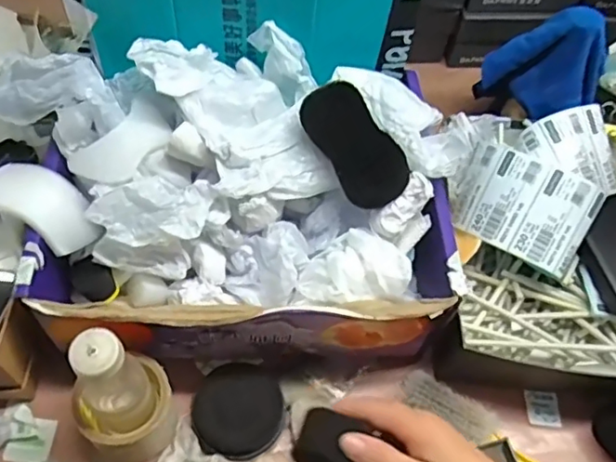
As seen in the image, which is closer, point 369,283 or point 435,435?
point 435,435

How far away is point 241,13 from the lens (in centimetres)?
59.3

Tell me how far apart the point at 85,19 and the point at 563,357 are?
61.7 centimetres

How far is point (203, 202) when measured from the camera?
1.845 feet

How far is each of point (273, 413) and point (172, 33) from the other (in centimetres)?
40.5

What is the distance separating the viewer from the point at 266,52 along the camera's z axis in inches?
24.09

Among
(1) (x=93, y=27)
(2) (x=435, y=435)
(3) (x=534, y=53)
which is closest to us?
(2) (x=435, y=435)

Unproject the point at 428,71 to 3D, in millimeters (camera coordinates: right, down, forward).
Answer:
(187, -249, 942)

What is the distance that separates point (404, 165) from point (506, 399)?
0.286 m

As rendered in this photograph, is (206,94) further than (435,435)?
Yes

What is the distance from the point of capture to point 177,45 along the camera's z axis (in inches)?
23.50

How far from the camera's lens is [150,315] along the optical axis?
20.24 inches

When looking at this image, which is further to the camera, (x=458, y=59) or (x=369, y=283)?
(x=458, y=59)

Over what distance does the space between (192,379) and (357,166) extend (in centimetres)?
28.9

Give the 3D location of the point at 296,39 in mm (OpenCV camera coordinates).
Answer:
(-12, -195, 608)

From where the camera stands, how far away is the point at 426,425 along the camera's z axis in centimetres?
40.2

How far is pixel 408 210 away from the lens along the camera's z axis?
0.559m

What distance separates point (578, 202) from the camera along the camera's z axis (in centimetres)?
61.8

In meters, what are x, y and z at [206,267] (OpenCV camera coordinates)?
(-0.102, 0.036, 0.592)

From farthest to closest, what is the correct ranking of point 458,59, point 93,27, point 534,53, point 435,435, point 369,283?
1. point 458,59
2. point 534,53
3. point 93,27
4. point 369,283
5. point 435,435

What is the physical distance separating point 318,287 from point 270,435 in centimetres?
15.6

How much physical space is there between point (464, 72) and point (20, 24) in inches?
24.56

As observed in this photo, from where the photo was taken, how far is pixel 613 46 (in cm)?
86.4
